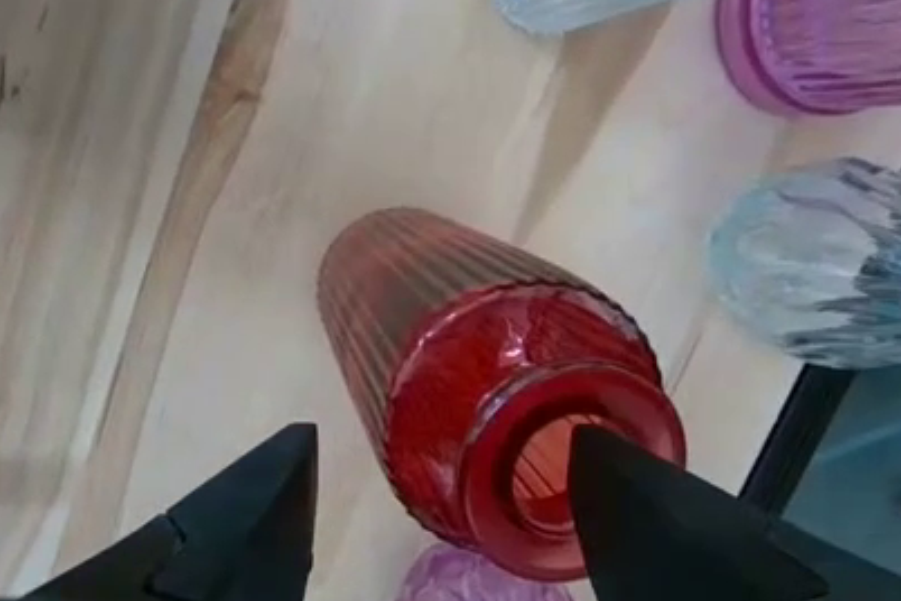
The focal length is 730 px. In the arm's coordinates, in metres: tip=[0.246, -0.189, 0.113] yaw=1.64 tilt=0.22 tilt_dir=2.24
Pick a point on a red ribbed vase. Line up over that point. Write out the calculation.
Red ribbed vase: at (496, 380)
Going straight down, the gripper lands at: (452, 452)
Gap right in the image ≈ 0.008 m
Gap up in the image ≈ 0.010 m
Image right, in the arm's axes = (cos(yaw), sin(yaw)) = (cos(1.64), sin(1.64)) = (-0.069, 0.998)
Image up, in the arm's axes = (-sin(yaw), cos(yaw)) = (-0.998, -0.069)
Move = gap right * image right + gap up * image up = 0.008 * (-0.069, 0.998) + 0.010 * (-0.998, -0.069) = (-0.011, 0.007) m
Target = tip + move = (0.246, -0.189) + (-0.011, 0.007) = (0.235, -0.182) m
Distance to move = sqrt((-0.011)^2 + 0.007^2) = 0.013 m
Lined up already (within 0.02 m)? 0.013 < 0.02, so yes
